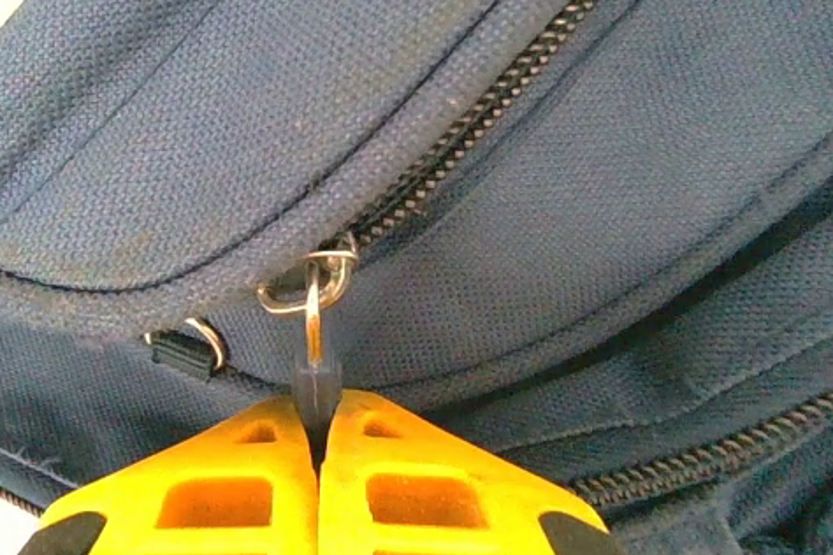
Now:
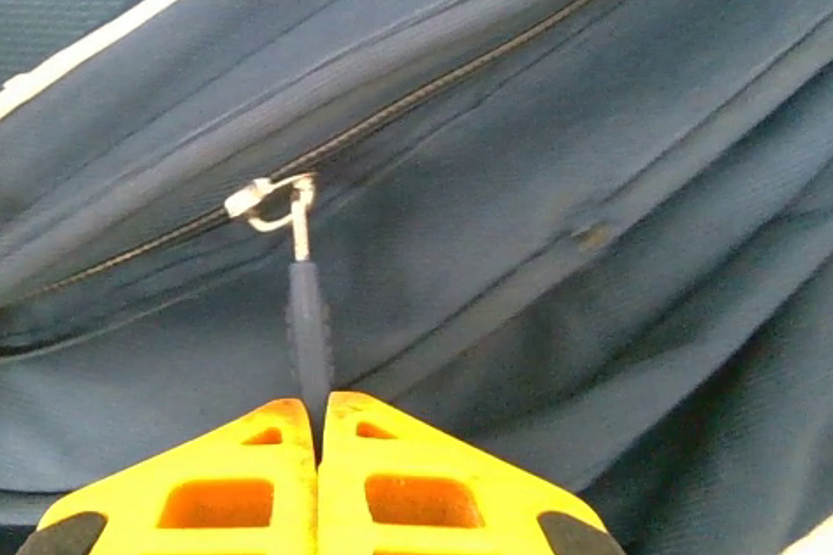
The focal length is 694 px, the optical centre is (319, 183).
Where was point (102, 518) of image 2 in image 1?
on the gripper
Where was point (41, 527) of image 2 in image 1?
on the gripper
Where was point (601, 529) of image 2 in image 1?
on the gripper
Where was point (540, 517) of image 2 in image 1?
on the gripper
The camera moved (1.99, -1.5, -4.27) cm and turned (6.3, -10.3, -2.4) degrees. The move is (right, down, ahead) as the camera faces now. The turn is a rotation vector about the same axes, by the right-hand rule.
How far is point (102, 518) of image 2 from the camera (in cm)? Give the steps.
Same point in image 1: it moves with the camera, so can't triangulate
Depth by eye ≈ 6.3 cm
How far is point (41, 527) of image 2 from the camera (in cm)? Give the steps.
Same point in image 1: it moves with the camera, so can't triangulate
Depth by eye ≈ 6.2 cm
